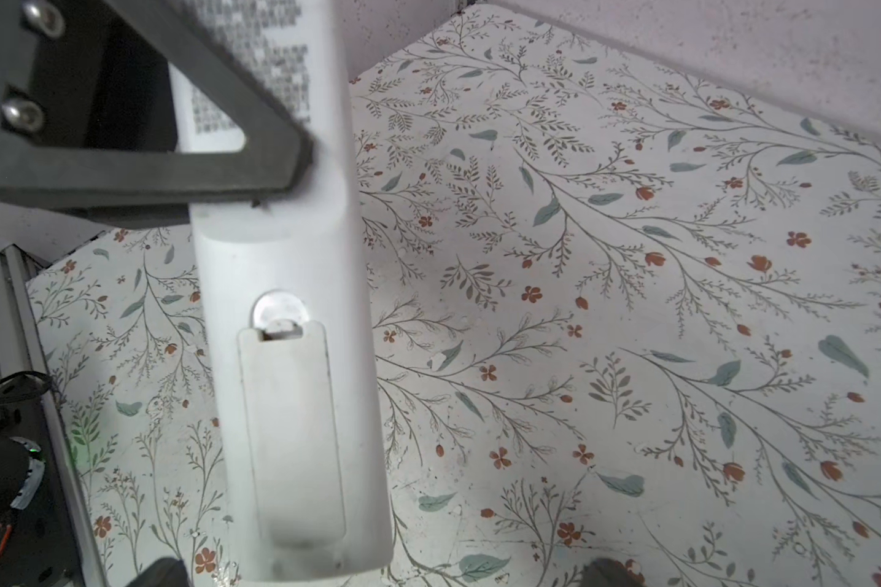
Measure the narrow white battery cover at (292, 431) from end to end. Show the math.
Physical size ≈ 5.7 cm
Opposite edges: (282, 339), (305, 548)
Size in the image = sqrt((305 - 282)^2 + (548 - 339)^2) = 210 px
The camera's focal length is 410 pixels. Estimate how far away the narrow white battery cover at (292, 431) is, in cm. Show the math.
Distance from the camera = focal length * physical size / size in the image = 410 * 5.7 / 210 = 11.1 cm
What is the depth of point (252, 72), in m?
0.108
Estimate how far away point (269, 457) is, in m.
0.117
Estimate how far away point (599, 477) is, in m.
0.272
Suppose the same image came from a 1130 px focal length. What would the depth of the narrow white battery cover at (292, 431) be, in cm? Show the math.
Distance from the camera = focal length * physical size / size in the image = 1130 * 5.7 / 210 = 30.7 cm
